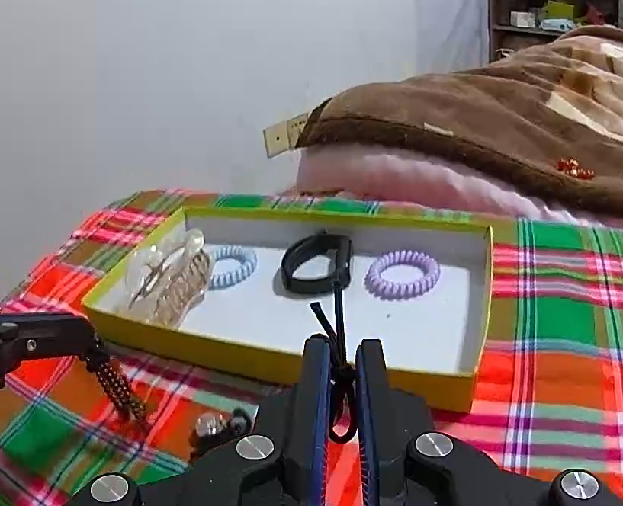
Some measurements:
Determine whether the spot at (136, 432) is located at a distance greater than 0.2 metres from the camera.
yes
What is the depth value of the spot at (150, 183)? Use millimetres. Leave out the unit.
1124
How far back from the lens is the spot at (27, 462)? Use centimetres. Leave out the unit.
23.7
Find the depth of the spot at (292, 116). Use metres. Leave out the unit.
1.385
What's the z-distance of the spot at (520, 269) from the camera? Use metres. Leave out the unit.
0.331
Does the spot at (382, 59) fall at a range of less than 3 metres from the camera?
yes
